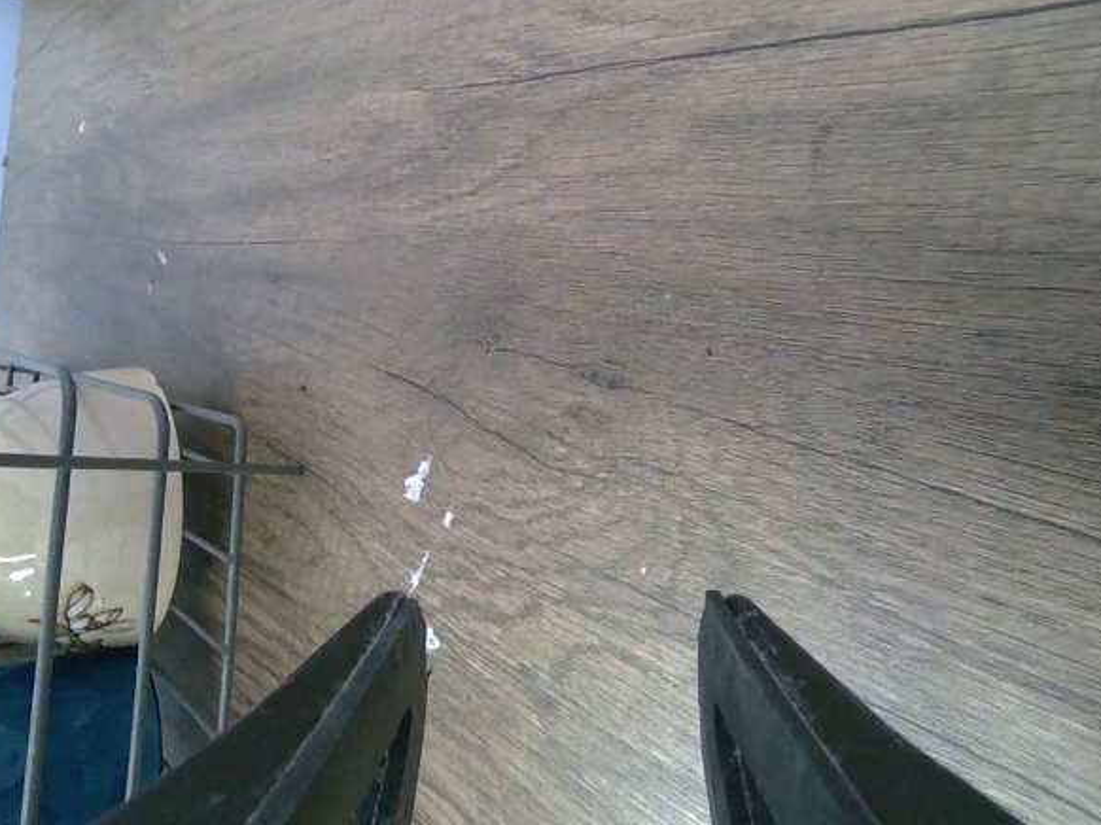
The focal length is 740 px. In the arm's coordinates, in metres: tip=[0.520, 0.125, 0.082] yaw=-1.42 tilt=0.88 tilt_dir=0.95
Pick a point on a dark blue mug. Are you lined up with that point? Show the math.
Dark blue mug: pixel (93, 682)
Going straight down, the gripper lands at: (777, 581)
Error right in the image ≈ -0.265 m
Error up in the image ≈ -0.063 m
Image right, in the arm's axes = (cos(yaw), sin(yaw)) = (cos(-1.42), sin(-1.42)) = (0.150, -0.989)
Image up, in the arm's axes = (-sin(yaw), cos(yaw)) = (0.989, 0.150)
Move = error right × image right + error up × image up = -0.265 × (0.150, -0.989) + (-0.063) × (0.989, 0.150) = (-0.102, 0.253) m
Goal = tip + move = (0.520, 0.125) + (-0.102, 0.253) = (0.418, 0.378) m
Length of the move = √((-0.102)² + 0.253²) = 0.273 m
Lined up (within 0.02 m)? 0.273 ≥ 0.02, so no
